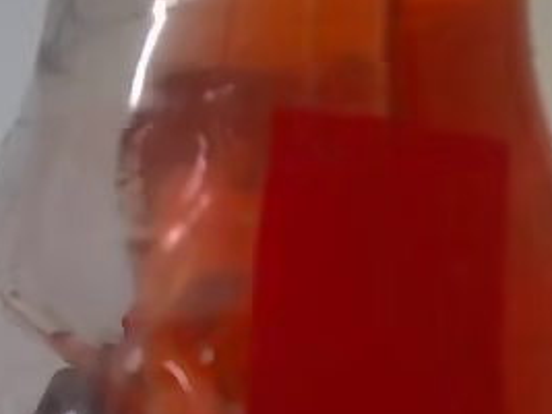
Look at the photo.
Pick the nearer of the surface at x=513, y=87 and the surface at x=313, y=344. Looks like the surface at x=313, y=344.
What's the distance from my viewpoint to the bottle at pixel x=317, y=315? Around 18.9 centimeters.
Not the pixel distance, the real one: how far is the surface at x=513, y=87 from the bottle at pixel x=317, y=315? Around 8.1 centimeters, point to point.
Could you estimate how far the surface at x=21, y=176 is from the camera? Roughly 20.0 centimeters.
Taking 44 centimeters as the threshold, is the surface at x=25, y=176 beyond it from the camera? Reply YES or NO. NO
